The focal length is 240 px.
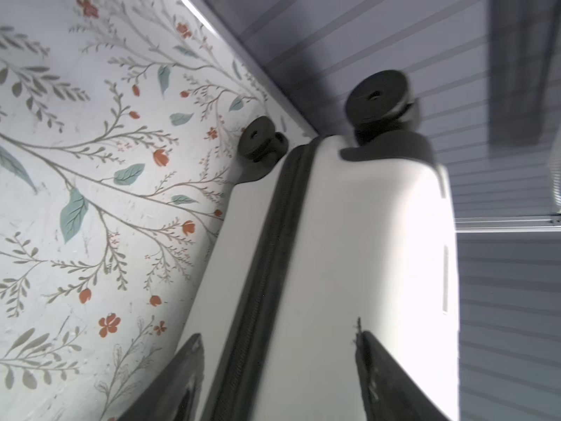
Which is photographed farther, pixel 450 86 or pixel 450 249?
pixel 450 86

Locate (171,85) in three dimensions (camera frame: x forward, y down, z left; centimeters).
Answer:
(25.8, -12.8, 11.9)

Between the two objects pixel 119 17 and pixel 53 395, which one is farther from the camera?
pixel 119 17

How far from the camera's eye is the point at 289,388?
0.482 feet

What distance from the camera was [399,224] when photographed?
154 millimetres

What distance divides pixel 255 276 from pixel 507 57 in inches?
16.53

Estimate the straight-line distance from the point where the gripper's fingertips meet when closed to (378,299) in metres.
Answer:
0.077

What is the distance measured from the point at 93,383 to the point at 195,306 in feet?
0.301

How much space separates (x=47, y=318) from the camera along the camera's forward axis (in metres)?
0.175

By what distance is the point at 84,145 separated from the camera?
7.79 inches

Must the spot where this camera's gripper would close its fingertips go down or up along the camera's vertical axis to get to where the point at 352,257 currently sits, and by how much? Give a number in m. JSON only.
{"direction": "up", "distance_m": 0.022}

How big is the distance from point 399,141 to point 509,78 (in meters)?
0.317

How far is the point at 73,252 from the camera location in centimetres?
18.8

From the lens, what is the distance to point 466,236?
78.8 cm

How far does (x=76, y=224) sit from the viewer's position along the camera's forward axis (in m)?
0.191

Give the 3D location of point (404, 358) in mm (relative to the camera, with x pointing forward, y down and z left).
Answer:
(135, 79, -71)

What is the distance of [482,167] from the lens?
527mm

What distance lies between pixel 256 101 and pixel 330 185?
230 mm

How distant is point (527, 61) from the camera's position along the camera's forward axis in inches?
12.33

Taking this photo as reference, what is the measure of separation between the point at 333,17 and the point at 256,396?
0.393 metres

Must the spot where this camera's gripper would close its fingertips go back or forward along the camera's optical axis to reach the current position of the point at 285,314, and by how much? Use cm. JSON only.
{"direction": "forward", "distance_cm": 7.2}

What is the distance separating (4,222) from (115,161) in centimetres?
8.2

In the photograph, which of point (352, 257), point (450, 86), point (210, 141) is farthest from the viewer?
point (450, 86)

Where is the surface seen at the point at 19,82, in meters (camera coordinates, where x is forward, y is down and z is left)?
(0.172, -0.087, 0.190)

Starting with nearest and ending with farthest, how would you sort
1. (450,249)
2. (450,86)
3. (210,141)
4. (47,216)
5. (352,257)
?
(352,257) → (47,216) → (450,249) → (210,141) → (450,86)

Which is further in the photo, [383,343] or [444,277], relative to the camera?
[444,277]

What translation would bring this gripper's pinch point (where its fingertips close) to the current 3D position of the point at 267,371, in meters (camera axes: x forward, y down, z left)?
(0.063, 0.049, 0.008)
